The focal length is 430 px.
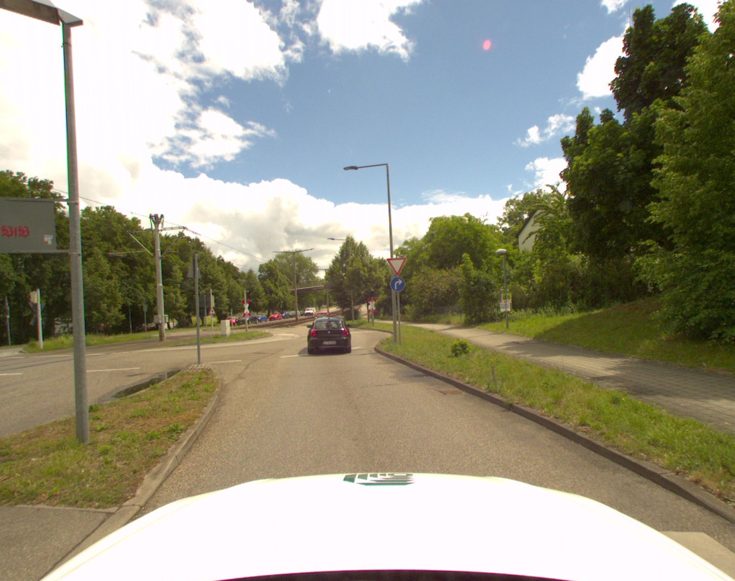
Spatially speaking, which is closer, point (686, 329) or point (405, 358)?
point (686, 329)

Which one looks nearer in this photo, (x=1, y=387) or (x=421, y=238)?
(x=1, y=387)

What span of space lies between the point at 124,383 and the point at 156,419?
216 inches

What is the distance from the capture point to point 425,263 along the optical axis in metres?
43.1

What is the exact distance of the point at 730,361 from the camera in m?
7.86

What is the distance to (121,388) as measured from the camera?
966 centimetres

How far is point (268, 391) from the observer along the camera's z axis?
344 inches

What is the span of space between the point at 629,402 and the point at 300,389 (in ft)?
19.6

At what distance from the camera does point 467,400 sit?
721 cm

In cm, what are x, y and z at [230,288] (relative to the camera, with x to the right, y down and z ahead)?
(-2225, -15, 6989)

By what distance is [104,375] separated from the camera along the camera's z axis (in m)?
12.1

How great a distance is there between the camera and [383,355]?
608 inches

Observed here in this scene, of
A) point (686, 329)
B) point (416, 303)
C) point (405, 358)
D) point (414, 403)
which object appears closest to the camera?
point (414, 403)

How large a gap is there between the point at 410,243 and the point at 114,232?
34655mm

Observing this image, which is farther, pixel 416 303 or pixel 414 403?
pixel 416 303

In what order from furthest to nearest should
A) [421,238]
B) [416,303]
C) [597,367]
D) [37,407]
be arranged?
[421,238], [416,303], [597,367], [37,407]

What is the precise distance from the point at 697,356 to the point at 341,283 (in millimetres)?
39496

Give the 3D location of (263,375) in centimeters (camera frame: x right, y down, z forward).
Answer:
(-278, 225, 1131)

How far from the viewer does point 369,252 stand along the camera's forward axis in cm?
4018

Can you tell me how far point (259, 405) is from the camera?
7.36m

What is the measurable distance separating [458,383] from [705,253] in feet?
20.1

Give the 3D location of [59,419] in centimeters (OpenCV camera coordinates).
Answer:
(-487, 202, 672)

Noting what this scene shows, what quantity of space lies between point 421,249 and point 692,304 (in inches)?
1400
